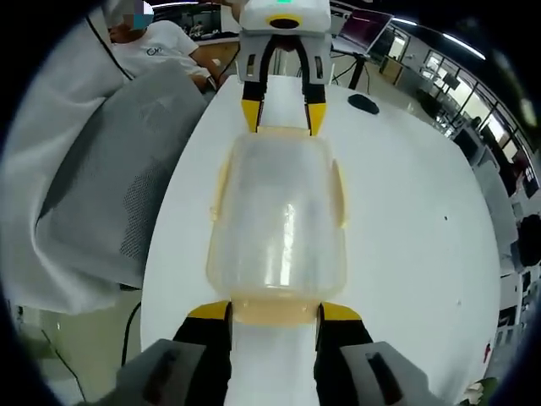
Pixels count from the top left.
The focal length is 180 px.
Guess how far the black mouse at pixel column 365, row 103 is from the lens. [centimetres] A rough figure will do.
40 centimetres, roughly.
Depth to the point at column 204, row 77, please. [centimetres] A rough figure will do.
61 centimetres.
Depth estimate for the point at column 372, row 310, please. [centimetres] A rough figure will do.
Around 19 centimetres.
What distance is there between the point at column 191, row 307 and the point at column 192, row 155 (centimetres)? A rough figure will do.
That's roughly 25 centimetres.
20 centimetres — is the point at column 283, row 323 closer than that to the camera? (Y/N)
Y.
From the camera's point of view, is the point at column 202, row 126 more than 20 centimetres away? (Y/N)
Y.
